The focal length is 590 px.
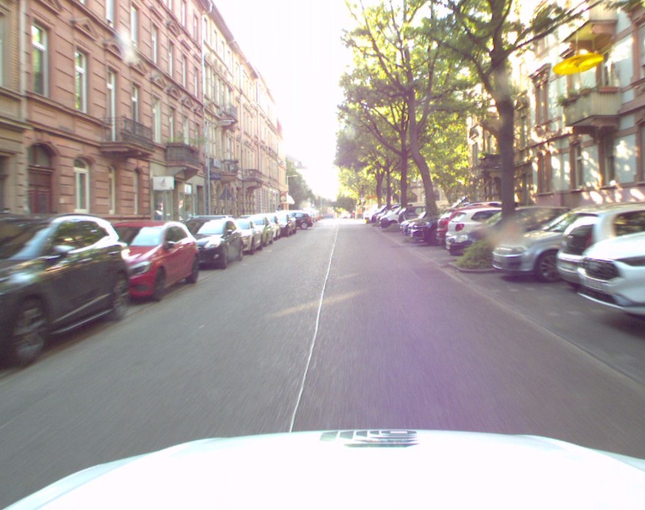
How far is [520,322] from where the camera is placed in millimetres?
7815

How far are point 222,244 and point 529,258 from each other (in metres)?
8.96

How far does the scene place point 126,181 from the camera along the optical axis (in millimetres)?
24871

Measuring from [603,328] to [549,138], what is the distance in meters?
24.9

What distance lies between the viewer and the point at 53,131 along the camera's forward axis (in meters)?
18.6

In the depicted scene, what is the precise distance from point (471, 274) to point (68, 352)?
867cm

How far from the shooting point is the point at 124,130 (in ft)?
72.2

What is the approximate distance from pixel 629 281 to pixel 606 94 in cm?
1793

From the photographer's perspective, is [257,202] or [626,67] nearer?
[626,67]

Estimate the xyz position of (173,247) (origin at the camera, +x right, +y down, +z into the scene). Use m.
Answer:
(-2.94, -0.19, 12.13)

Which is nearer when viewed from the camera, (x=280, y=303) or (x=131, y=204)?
(x=280, y=303)

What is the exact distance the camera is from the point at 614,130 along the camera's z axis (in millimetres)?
22967

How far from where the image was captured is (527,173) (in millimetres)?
34208

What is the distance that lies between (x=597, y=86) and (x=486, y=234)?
994 cm

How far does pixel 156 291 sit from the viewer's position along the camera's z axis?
11.3 meters

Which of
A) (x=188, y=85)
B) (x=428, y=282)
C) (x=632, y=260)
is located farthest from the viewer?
(x=188, y=85)

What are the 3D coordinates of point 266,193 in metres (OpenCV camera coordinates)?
(-6.21, -7.12, 68.19)

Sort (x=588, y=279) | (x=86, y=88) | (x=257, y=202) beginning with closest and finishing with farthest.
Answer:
(x=588, y=279)
(x=86, y=88)
(x=257, y=202)

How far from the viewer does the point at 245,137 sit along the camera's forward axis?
2119 inches

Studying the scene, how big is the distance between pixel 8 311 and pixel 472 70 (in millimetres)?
11619

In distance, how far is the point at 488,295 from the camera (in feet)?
34.1

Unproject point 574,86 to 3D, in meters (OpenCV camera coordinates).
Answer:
(12.11, -7.98, 27.10)

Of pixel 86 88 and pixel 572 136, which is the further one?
pixel 572 136
